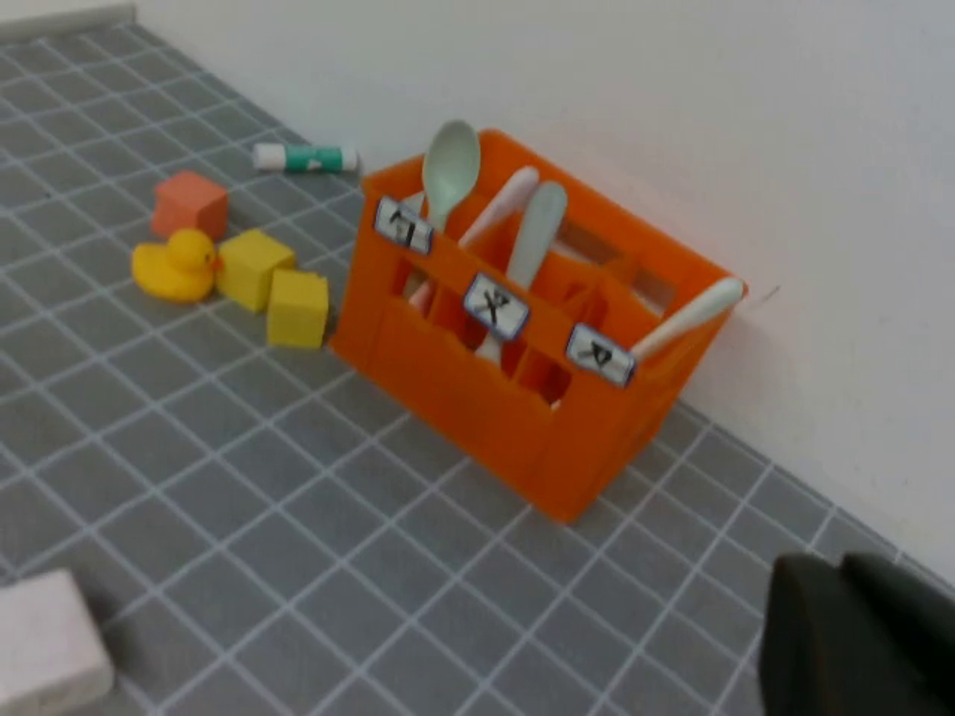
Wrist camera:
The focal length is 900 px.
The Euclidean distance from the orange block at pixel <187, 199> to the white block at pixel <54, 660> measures 336 millimetres.
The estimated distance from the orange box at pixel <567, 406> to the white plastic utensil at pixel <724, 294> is 110 millimetres.
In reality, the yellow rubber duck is 53 millimetres wide.
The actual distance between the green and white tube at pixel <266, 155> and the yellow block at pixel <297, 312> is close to 196 millimetres.
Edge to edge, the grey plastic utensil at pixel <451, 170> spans 33 millimetres.
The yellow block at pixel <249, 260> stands 36 millimetres high.
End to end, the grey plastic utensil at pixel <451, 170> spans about 53 millimetres.
